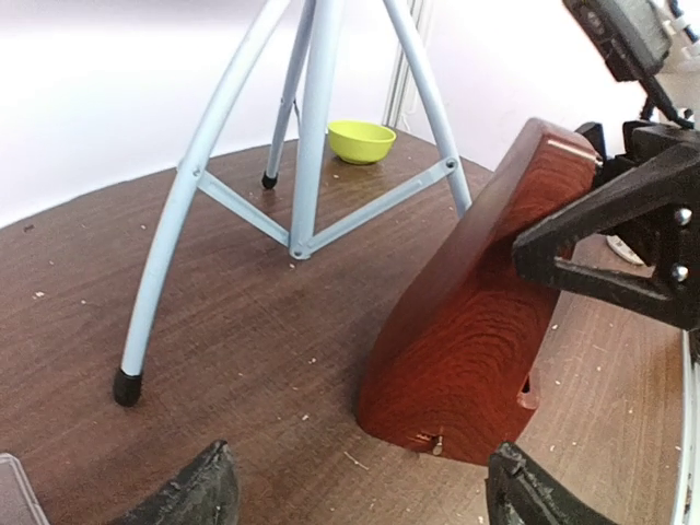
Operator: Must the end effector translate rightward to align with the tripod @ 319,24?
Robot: Nope.
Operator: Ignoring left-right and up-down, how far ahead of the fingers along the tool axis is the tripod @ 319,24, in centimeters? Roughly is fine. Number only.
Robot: 18
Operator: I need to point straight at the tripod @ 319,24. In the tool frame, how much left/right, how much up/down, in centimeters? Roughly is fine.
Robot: left by 3 / up by 15
